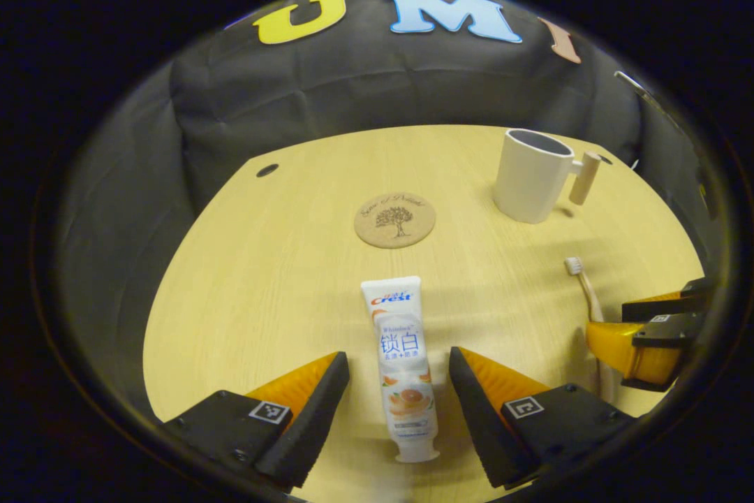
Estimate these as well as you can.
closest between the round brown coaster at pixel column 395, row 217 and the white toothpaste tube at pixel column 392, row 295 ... The white toothpaste tube
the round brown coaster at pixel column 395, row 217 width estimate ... 9.1 cm
